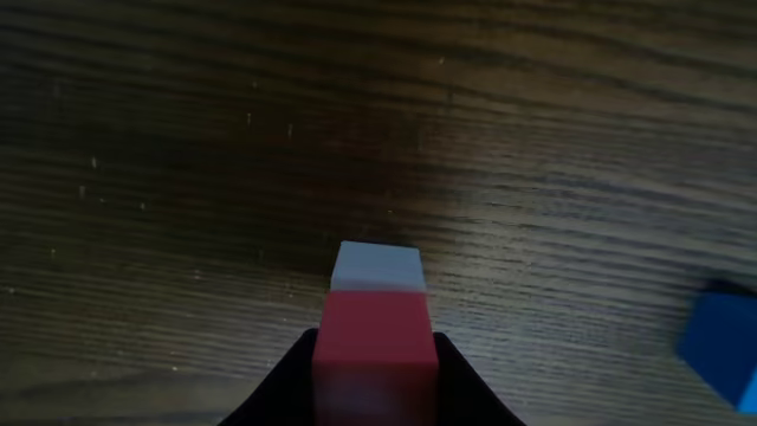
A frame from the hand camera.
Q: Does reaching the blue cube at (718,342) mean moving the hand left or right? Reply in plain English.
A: For alignment with the blue cube at (718,342), the direction of travel is right.
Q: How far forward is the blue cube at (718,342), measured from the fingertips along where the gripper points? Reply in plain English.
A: The forward offset of the blue cube at (718,342) from the gripper's fingertips along the tool axis is 2.6 centimetres.
